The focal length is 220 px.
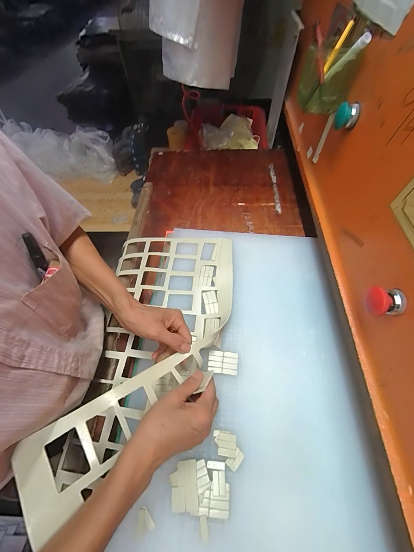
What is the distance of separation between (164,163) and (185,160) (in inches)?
3.09

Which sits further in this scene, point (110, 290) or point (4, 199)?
point (110, 290)

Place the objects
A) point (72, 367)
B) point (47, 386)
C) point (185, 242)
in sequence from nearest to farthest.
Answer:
point (47, 386) → point (72, 367) → point (185, 242)

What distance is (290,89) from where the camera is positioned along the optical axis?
0.644m

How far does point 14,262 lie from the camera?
0.814 feet

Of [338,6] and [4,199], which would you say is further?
[338,6]

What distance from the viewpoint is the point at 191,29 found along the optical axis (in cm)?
49.8

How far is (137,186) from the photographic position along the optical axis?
103.0 cm

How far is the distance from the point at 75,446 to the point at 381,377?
1.605 ft

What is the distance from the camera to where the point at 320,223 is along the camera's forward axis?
0.453 meters

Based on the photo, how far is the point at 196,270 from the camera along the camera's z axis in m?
0.504

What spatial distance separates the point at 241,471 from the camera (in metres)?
0.328

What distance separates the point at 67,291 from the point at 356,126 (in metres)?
0.516

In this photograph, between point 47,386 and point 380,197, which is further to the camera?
point 380,197

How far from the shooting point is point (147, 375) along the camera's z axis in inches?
12.59

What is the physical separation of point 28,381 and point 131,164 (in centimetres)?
104.1

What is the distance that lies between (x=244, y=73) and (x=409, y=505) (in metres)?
1.623

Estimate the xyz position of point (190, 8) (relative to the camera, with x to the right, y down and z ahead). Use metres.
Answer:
(-0.037, -0.602, 0.488)

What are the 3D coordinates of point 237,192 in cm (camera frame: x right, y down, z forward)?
(9.8, -27.1, 70.2)

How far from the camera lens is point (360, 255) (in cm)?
35.8

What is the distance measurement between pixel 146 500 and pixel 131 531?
0.033m

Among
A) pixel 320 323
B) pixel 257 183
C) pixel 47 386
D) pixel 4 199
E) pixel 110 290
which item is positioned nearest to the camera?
pixel 4 199

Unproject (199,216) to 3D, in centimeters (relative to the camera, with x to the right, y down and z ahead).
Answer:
(-2.4, -17.8, 64.6)
